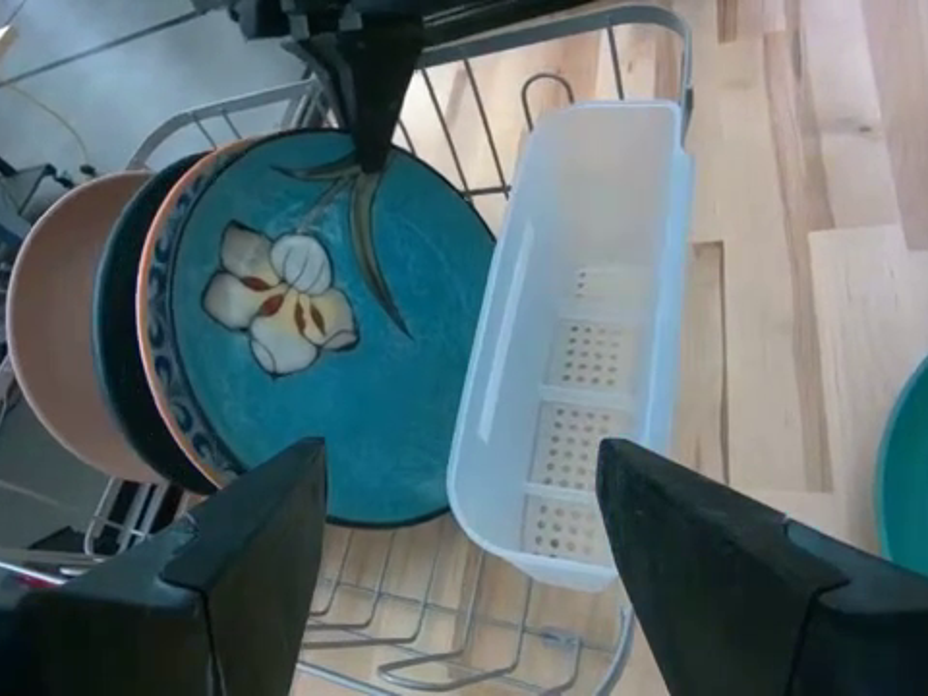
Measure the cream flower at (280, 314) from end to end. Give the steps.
Real span ≈ 7.7 cm
Opposite edges: (243, 227), (303, 367)
Apparent span = √((303 - 243)² + (367 - 227)²) = 152 px
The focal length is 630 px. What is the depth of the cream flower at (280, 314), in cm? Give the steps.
Distance from the camera = focal length · real span / apparent span = 630 · 7.7 / 152 = 31.9 cm
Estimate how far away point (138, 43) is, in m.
3.33
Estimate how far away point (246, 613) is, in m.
0.07
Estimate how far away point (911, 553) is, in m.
0.25
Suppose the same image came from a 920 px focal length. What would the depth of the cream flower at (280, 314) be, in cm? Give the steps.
Distance from the camera = focal length · real span / apparent span = 920 · 7.7 / 152 = 46.6 cm
